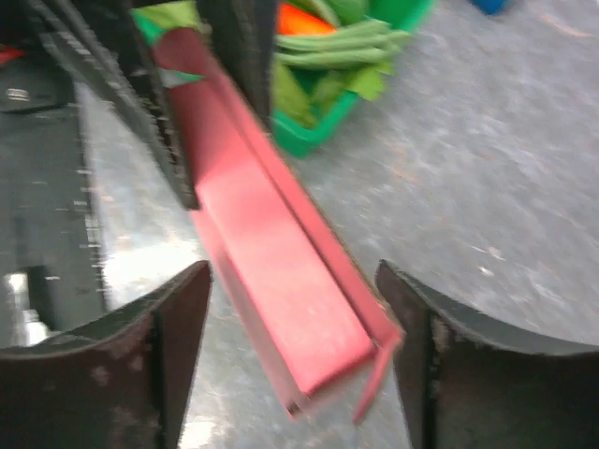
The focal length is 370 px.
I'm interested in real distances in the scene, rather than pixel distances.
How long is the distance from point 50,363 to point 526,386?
0.072 meters

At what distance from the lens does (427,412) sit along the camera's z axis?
0.097 metres

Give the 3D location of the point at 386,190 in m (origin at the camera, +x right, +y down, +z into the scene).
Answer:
(0.091, -0.036, 0.379)

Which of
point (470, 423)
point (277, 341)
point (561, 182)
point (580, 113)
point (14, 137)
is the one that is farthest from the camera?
point (580, 113)

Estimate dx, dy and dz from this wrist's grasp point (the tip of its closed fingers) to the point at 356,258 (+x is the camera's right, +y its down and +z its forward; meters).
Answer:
(0.058, 0.014, 0.203)

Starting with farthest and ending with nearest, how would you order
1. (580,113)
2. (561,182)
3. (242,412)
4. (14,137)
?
(580,113)
(561,182)
(14,137)
(242,412)

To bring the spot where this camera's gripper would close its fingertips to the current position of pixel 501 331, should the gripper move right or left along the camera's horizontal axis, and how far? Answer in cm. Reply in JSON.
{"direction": "right", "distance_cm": 4.6}

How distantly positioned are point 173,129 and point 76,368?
74mm

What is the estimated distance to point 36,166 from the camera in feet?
1.109

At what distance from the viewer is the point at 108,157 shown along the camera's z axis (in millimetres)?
352

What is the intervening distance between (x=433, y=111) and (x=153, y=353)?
41.3 centimetres

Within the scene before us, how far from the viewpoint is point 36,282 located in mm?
306

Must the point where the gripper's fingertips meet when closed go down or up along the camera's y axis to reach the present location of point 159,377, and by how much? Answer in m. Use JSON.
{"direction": "down", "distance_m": 0.022}

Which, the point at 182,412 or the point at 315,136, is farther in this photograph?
the point at 315,136

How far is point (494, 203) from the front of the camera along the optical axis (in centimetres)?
39.1

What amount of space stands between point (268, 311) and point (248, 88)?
7.0cm

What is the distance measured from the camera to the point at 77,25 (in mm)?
88

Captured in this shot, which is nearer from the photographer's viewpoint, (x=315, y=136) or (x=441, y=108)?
(x=315, y=136)

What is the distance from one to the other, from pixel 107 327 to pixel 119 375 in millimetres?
14

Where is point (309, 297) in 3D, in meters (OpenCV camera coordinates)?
(0.003, 0.020, 0.102)

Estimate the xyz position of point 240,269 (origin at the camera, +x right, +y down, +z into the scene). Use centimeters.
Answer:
(-1.7, 1.3, 10.9)

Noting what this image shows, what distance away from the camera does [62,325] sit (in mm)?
300

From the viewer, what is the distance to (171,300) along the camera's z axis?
105 millimetres

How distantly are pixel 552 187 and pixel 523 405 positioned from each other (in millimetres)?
435

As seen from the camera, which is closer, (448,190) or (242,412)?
(242,412)

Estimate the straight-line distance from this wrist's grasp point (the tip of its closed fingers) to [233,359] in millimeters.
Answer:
195

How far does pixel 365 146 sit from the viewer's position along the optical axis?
1.288ft
